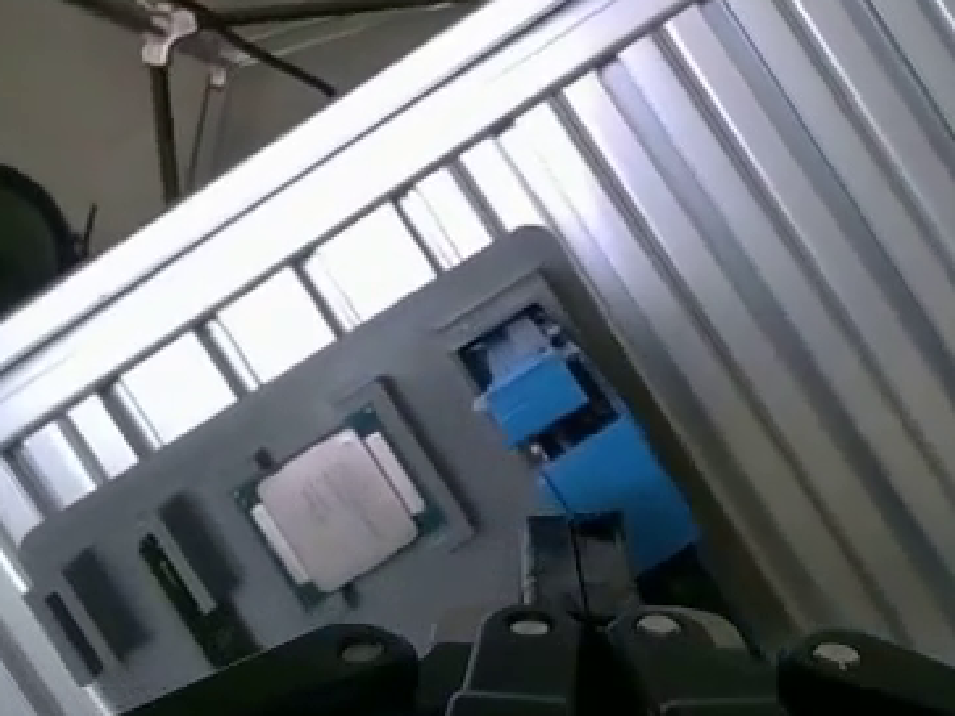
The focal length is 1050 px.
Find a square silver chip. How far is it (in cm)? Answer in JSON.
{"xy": [332, 501], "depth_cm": 32.3}
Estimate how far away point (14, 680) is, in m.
0.343
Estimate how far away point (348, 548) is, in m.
0.324
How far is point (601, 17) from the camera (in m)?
0.341
